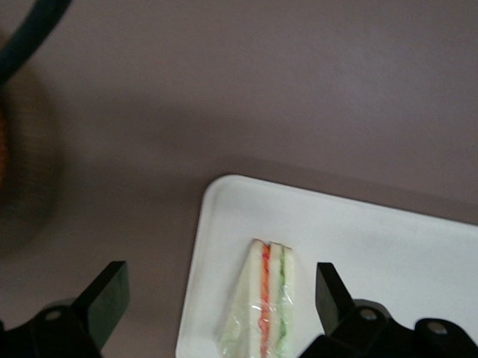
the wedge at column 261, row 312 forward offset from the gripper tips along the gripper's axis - 139 millimetres
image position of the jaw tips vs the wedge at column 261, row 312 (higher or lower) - higher
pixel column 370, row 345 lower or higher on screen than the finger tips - lower
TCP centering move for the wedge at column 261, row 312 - 26 millimetres to the right / 121 millimetres down
